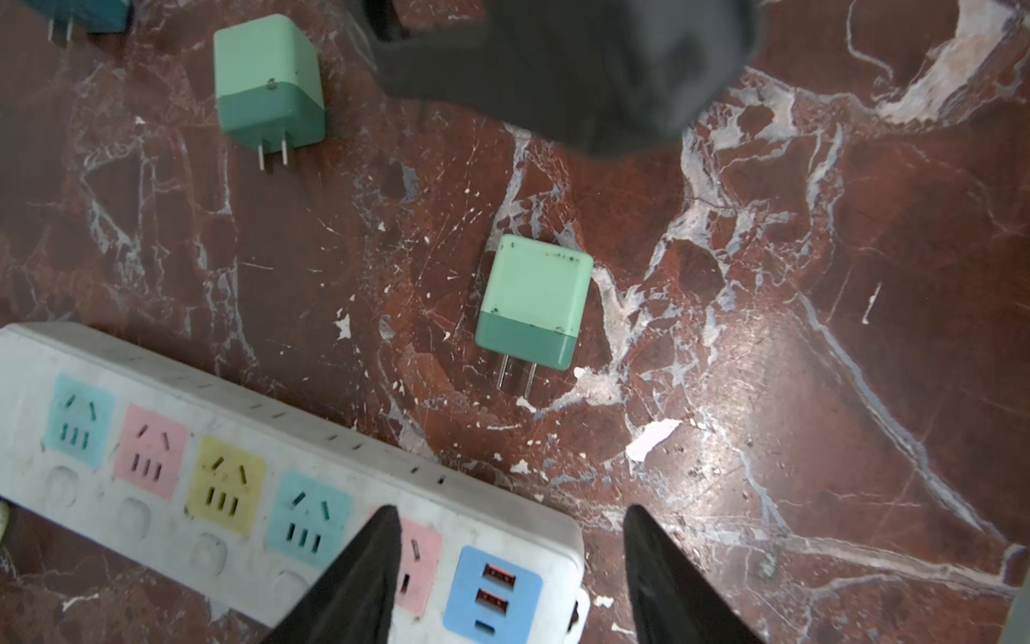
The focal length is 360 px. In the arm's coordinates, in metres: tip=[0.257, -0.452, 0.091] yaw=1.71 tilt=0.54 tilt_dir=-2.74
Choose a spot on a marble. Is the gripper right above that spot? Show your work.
Marble: pixel (837, 250)
Going straight down, the gripper lands at: (535, 443)
Error right in the picture ≈ 0.130 m
Error up in the picture ≈ 0.081 m
Picture right, in the arm's axes = (cos(yaw), sin(yaw)) = (cos(1.71), sin(1.71)) = (-0.139, 0.990)
Picture up, in the arm's axes = (-sin(yaw), cos(yaw)) = (-0.990, -0.139)
Move = error right × picture right + error up × picture up = 0.130 × (-0.139, 0.990) + 0.081 × (-0.990, -0.139) = (-0.098, 0.117) m
Target = tip + move = (0.257, -0.452) + (-0.098, 0.117) = (0.159, -0.335) m
Distance to move = √((-0.098)² + 0.117²) = 0.153 m
Lined up (within 0.02 m)? 0.153 ≥ 0.02, so no
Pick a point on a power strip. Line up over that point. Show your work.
Power strip: pixel (221, 445)
Going straight down, the gripper lands at: (535, 443)
Error right in the picture ≈ -0.138 m
Error up in the picture ≈ 0.002 m
Picture right, in the arm's axes = (cos(yaw), sin(yaw)) = (cos(1.71), sin(1.71)) = (-0.139, 0.990)
Picture up, in the arm's axes = (-sin(yaw), cos(yaw)) = (-0.990, -0.139)
Move = error right × picture right + error up × picture up = -0.138 × (-0.139, 0.990) + 0.002 × (-0.990, -0.139) = (0.017, -0.137) m
Target = tip + move = (0.257, -0.452) + (0.017, -0.137) = (0.274, -0.589) m
Distance to move = √(0.017² + (-0.137)²) = 0.138 m
Lined up already (within 0.02 m)? 0.138 ≥ 0.02, so no
